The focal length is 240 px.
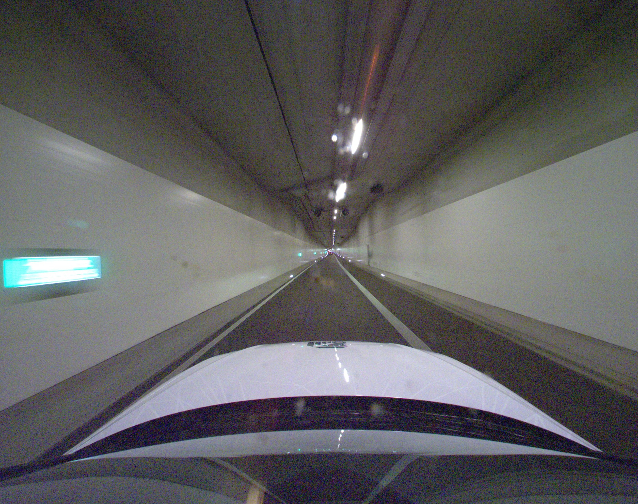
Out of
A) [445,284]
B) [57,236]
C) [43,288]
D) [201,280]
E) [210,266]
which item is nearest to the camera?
[43,288]

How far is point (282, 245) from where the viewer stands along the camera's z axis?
17388 millimetres

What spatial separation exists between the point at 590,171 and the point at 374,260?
18199 mm

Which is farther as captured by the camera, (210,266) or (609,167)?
(210,266)

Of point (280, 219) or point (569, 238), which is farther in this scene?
point (280, 219)

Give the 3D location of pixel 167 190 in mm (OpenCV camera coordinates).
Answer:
(-3202, -1225, 4893)

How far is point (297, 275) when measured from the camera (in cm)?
1673

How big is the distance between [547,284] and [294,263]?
63.5 feet

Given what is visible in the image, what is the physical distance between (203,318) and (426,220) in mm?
8959

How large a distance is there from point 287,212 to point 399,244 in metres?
10.2

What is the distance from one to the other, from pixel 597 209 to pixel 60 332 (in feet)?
25.1

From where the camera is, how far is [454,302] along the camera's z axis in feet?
21.5

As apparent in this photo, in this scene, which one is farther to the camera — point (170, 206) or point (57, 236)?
point (170, 206)

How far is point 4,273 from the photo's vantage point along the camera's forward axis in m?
2.38

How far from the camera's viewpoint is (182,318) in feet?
17.0

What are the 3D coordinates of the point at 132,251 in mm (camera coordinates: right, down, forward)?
(-3161, 8, 3959)

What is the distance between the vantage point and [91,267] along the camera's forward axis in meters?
3.26

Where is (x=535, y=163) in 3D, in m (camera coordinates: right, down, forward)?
(4.27, -1.73, 4.82)

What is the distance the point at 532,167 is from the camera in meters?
4.88

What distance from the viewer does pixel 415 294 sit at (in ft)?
26.7

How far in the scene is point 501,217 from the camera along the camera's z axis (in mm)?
5819

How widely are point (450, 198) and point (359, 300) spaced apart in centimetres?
463

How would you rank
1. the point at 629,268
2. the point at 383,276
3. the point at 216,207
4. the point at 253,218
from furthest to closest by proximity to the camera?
the point at 383,276, the point at 253,218, the point at 216,207, the point at 629,268
